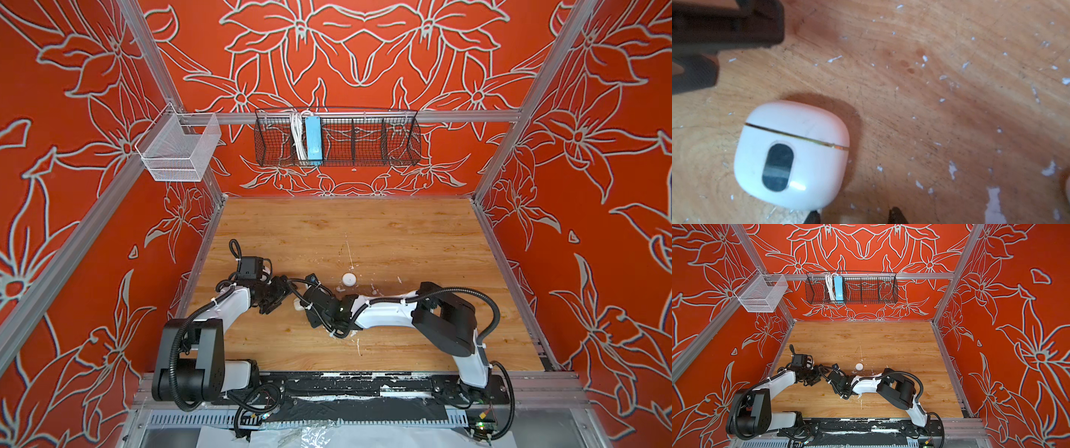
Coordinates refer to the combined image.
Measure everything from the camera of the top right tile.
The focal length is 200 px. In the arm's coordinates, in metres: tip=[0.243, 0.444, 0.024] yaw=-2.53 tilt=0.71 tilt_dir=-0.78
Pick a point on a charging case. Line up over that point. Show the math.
Charging case: pixel (791, 154)
Spot straight below the gripper: (854, 214)
Error right in the picture ≈ -0.026 m
Error up in the picture ≈ 0.028 m
Picture right, in the arm's axes = (cos(yaw), sin(yaw)) = (cos(-2.53), sin(-2.53)) = (-0.819, -0.574)
Picture up, in the arm's axes = (-sin(yaw), cos(yaw)) = (0.574, -0.819)
Move = error right * picture right + error up * picture up = -0.026 * (-0.819, -0.574) + 0.028 * (0.574, -0.819) = (0.037, -0.008) m
Target = tip + move = (0.243, 0.444) + (0.037, -0.008) = (0.280, 0.436) m
Length of the move = sqrt(0.037^2 + (-0.008)^2) = 0.038 m
Lined up before moving (within 0.02 m)? 0.038 >= 0.02, so no
